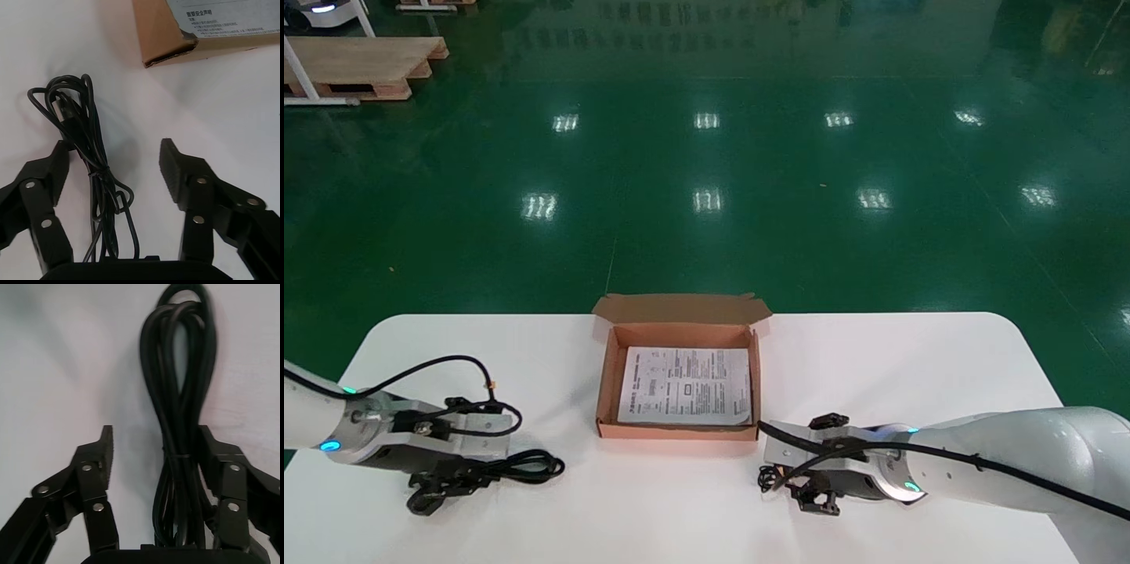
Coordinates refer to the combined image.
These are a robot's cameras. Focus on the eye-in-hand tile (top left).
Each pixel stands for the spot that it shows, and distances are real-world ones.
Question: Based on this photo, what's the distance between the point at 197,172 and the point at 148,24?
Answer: 98 millimetres

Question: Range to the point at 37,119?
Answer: 150 millimetres

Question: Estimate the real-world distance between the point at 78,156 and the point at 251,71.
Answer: 173 millimetres

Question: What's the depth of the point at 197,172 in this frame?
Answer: 127 millimetres

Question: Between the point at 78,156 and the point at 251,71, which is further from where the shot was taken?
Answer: the point at 251,71

